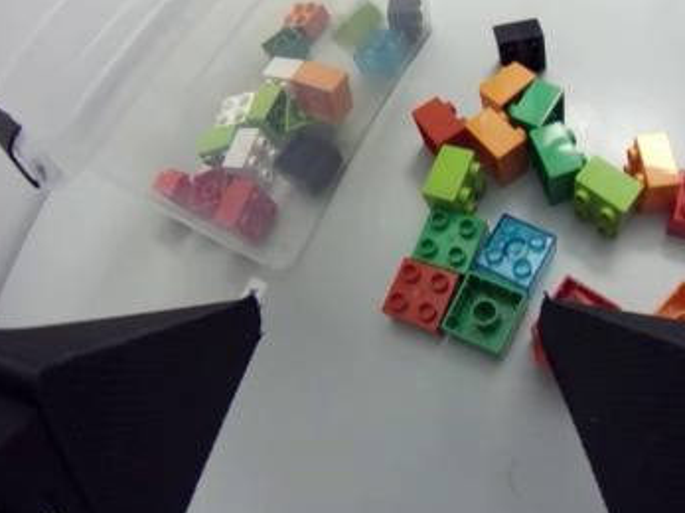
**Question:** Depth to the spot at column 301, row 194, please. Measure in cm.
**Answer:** Roughly 25.9 centimeters.

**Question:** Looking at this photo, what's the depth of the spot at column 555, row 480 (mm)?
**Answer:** About 178 millimeters from the camera.

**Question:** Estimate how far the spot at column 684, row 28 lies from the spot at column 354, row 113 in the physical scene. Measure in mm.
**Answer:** They're about 254 millimeters apart.

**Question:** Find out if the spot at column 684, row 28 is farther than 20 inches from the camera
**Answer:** No

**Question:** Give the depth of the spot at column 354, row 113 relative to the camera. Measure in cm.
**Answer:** Roughly 27.2 centimeters.

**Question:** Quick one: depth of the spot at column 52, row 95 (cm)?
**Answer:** Depth: 24.1 centimeters.

